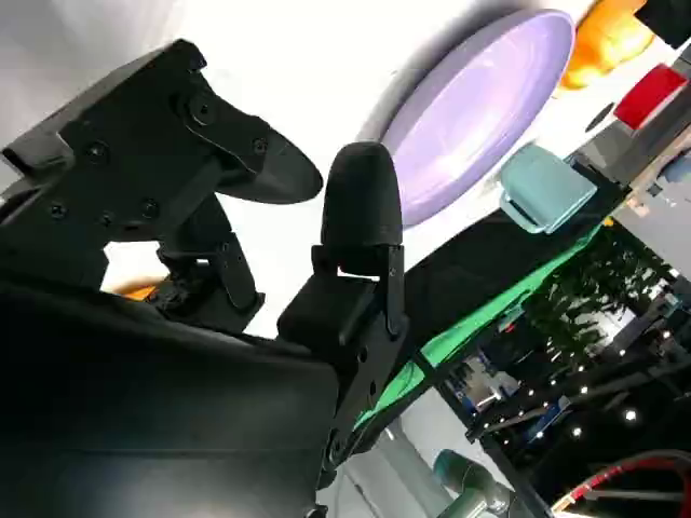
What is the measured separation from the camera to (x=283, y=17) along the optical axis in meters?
0.167

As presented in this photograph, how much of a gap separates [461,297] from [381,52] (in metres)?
0.770

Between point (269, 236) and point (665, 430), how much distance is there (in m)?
5.211

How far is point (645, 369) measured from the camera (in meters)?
4.245

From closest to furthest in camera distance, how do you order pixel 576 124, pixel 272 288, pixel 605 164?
pixel 272 288
pixel 576 124
pixel 605 164

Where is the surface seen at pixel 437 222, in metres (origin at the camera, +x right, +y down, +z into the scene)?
(0.115, -0.051, 0.532)

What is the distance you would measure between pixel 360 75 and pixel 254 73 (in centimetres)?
6.5

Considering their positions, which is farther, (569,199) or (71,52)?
(569,199)

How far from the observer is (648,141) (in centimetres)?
185.6

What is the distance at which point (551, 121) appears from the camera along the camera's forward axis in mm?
511

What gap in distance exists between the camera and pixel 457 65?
0.753 ft

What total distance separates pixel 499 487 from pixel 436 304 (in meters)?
0.813

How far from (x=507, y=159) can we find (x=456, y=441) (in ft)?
4.339

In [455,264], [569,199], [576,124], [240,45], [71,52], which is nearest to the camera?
[71,52]

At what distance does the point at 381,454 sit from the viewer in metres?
1.584

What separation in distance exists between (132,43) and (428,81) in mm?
156

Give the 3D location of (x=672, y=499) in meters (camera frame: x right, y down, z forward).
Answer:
(2.895, 2.102, 3.731)

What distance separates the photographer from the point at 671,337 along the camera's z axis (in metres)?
4.129

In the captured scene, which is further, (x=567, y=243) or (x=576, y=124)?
(x=567, y=243)

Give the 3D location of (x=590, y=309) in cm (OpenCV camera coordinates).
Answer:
(232.1, 44.0, 399.9)

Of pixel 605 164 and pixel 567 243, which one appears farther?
pixel 605 164

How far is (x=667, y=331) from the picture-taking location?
413.0 centimetres

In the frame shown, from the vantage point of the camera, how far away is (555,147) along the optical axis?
0.633 metres
